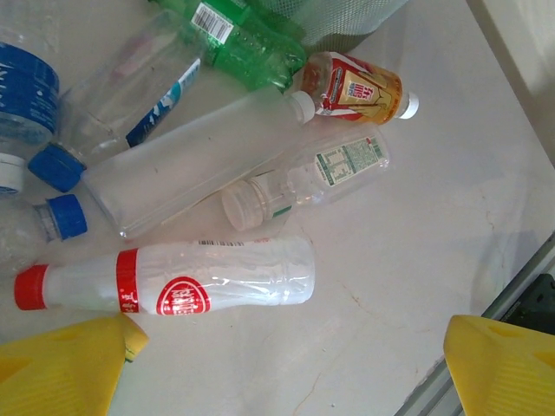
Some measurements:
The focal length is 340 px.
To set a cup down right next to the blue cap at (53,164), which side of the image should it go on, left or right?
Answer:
left
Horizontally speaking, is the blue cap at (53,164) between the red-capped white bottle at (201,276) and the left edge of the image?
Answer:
yes
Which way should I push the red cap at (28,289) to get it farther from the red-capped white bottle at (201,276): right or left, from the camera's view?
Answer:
left
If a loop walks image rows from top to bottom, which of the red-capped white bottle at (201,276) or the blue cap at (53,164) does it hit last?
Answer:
the red-capped white bottle
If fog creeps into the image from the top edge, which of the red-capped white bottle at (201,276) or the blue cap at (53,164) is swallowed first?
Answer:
the blue cap
